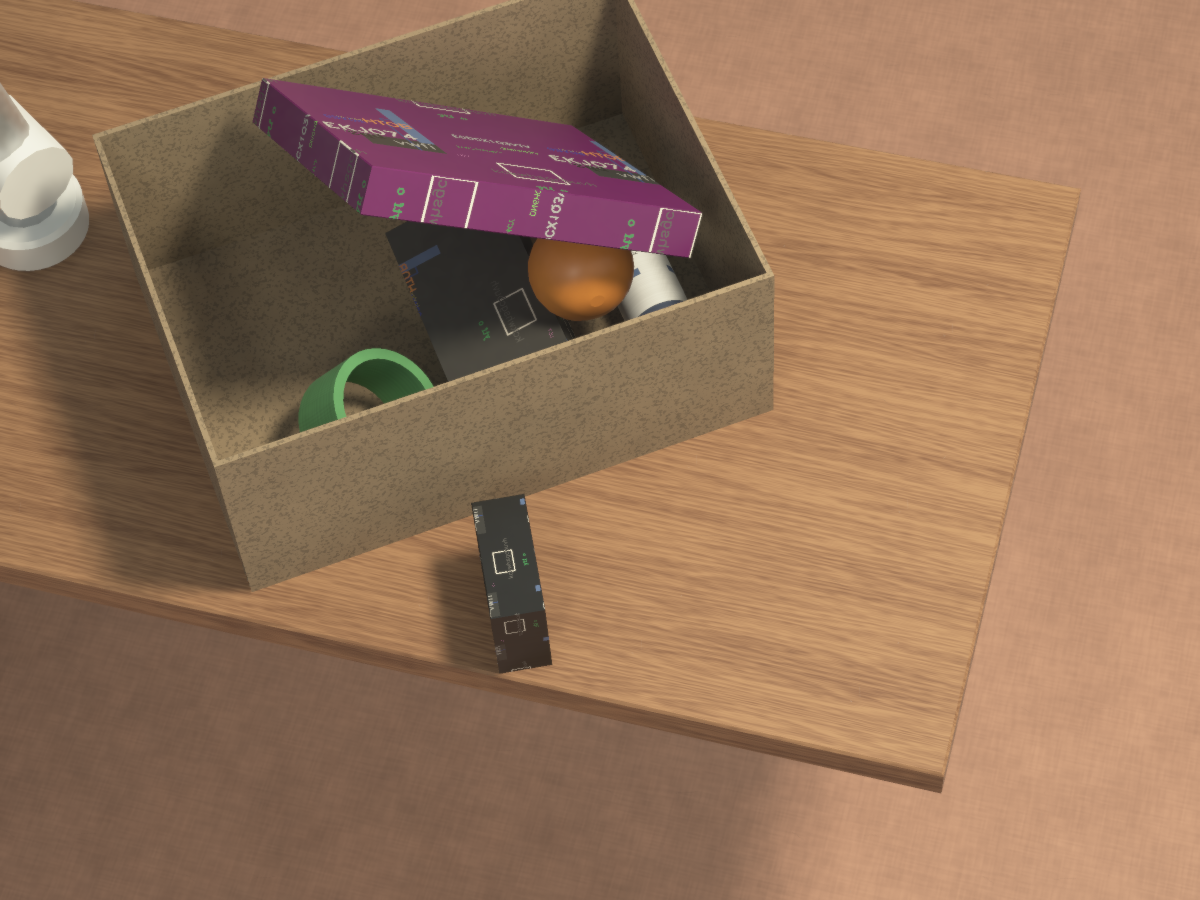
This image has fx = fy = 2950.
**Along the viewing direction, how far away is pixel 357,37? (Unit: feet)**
10.9ft.

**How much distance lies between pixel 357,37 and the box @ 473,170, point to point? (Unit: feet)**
4.6ft.

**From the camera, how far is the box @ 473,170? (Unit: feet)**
6.4ft.

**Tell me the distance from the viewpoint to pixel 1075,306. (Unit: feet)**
10.1ft.

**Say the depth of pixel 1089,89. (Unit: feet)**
10.6ft.

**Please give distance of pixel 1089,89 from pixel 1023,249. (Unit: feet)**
3.5ft.

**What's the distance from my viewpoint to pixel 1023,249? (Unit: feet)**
7.3ft.

